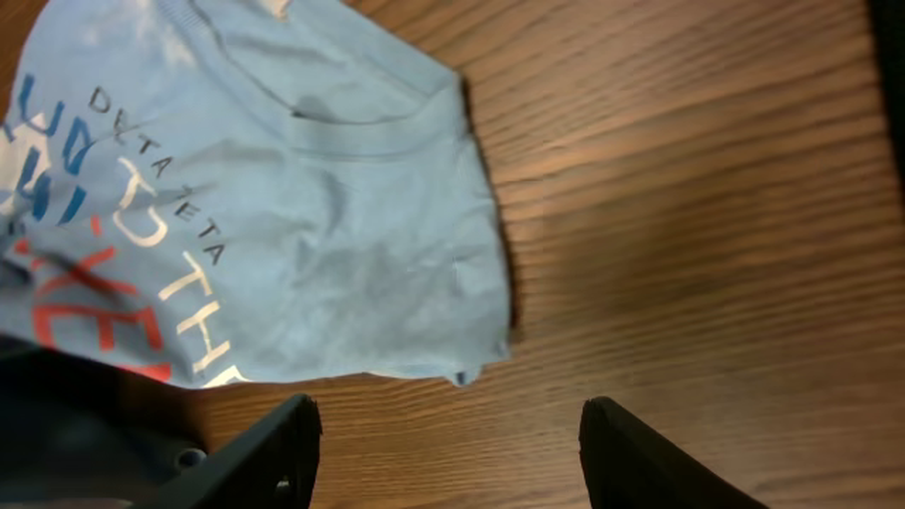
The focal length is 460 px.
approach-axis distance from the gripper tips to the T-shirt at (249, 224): 17 centimeters.
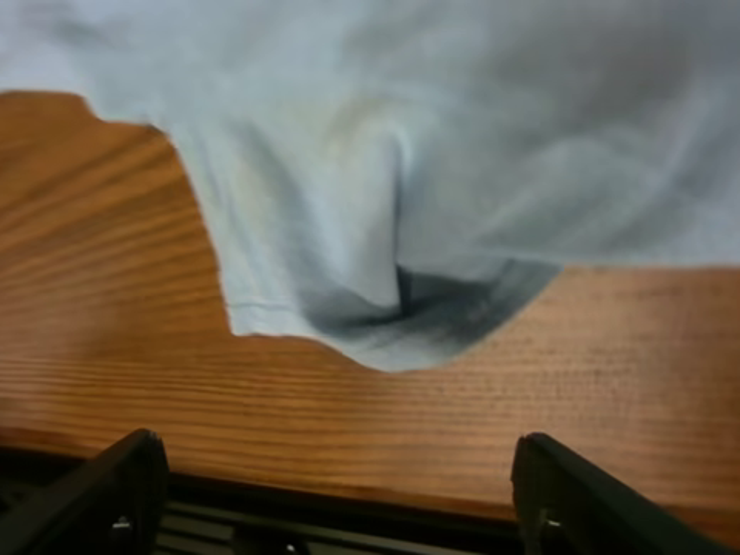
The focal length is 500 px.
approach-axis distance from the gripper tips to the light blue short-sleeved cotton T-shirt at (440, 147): 9 centimeters.
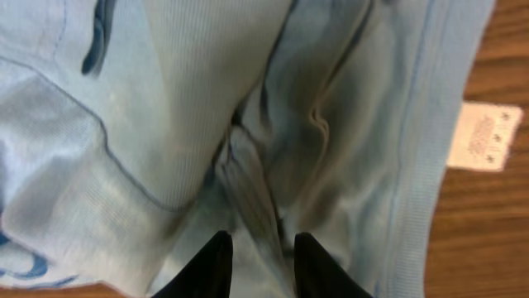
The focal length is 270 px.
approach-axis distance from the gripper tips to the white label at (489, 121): 3 centimeters.
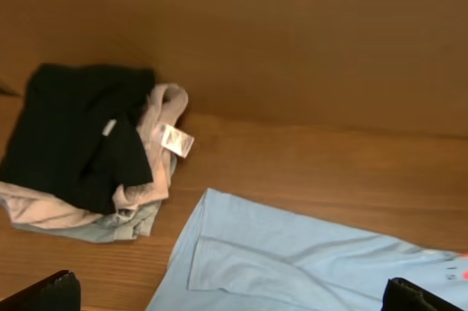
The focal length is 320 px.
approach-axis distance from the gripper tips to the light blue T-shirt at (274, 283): 32 centimeters.
